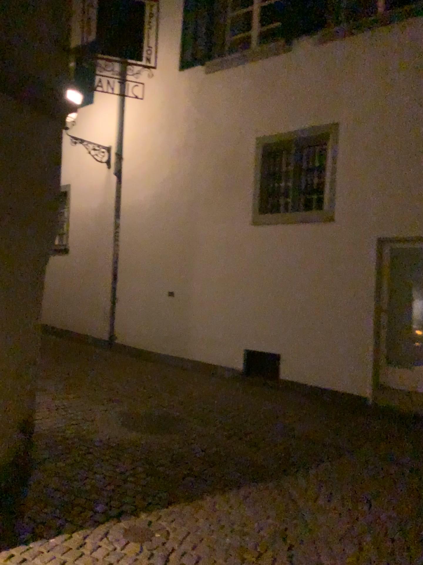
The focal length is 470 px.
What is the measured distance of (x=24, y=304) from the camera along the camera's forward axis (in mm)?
3412

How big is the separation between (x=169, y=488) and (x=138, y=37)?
3.65m

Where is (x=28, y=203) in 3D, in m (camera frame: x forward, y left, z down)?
(3.42, 1.34, -0.54)

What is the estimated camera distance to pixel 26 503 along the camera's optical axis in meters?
3.15

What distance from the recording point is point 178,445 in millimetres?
4438

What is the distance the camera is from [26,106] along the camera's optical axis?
333cm

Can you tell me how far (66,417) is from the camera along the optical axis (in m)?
4.88

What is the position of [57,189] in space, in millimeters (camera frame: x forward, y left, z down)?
(3711, 1222, -688)

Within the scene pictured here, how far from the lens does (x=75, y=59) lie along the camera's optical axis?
3.82 m

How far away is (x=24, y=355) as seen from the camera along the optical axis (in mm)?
3412

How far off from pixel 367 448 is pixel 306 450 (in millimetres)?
641

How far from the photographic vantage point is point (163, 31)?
424 cm

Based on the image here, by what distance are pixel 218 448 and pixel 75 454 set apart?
52.2 inches

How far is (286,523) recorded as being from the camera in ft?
10.5

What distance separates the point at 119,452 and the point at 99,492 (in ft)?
2.43

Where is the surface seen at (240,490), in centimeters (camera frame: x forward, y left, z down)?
(364, -23, 166)
